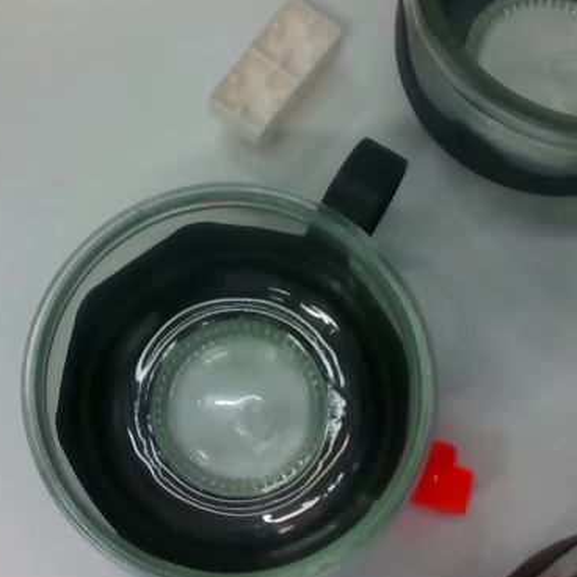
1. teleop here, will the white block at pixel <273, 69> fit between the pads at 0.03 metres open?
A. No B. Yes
B. Yes
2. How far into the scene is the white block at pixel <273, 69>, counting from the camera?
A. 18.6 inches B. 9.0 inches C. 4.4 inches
B. 9.0 inches
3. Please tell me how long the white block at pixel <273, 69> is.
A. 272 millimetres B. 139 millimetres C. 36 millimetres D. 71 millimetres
C. 36 millimetres
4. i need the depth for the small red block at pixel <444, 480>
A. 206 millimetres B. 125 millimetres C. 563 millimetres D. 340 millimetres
A. 206 millimetres
